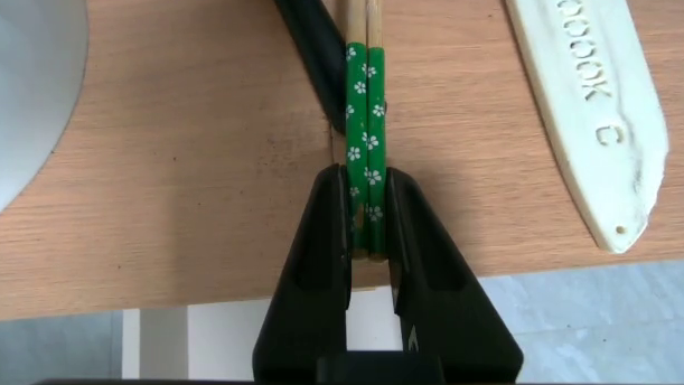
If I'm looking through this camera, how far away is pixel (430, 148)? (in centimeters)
About 13.5 centimeters.
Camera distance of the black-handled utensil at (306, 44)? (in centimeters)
About 13.1 centimeters.
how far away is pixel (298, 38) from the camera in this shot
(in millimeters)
About 133 millimeters.
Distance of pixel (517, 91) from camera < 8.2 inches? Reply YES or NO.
YES.
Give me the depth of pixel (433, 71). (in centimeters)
About 14.1 centimeters.
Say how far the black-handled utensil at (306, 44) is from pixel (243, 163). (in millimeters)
About 49 millimeters.
